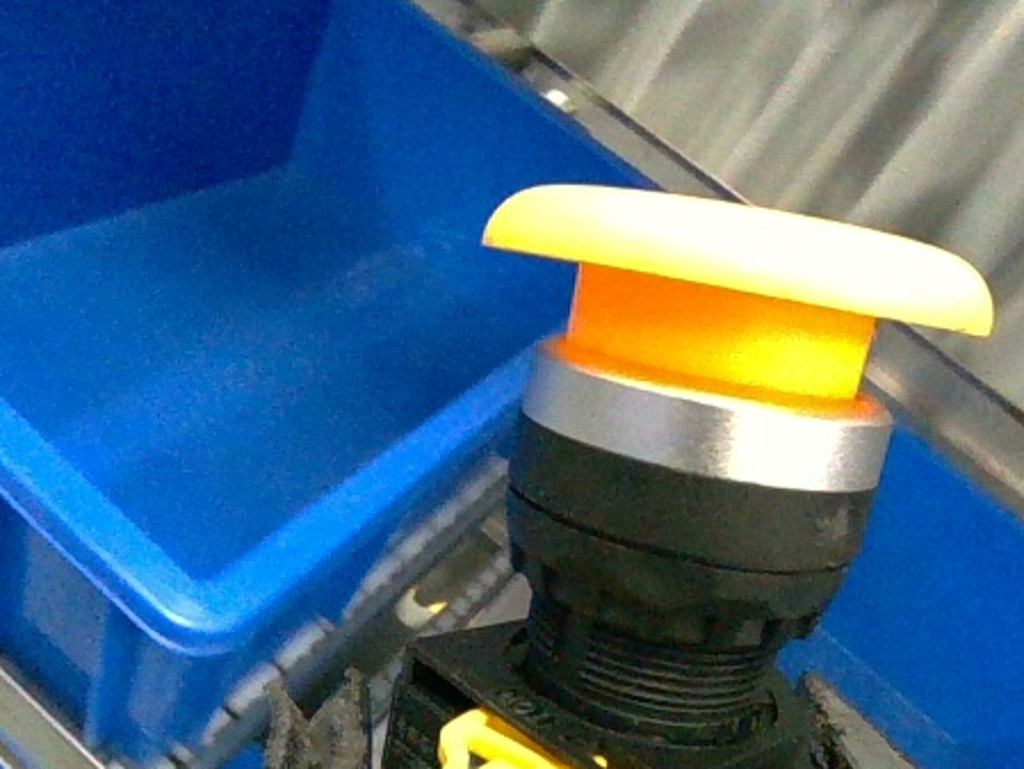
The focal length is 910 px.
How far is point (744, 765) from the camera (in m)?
0.077
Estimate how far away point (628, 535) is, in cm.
6.9
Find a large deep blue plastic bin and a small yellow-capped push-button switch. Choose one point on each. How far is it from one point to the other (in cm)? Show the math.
Large deep blue plastic bin: pixel (23, 290), depth ≈ 53.7 cm
Small yellow-capped push-button switch: pixel (703, 295), depth ≈ 6.7 cm
Offset in the image plane ≈ 32.5 cm
Depth offset = 53.7 - 6.7 = 47.0 cm
Distance = √(offset in the image plane² + depth offset²) = √(32.5² + 47.0²) = 57.1 cm
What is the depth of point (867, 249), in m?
0.064
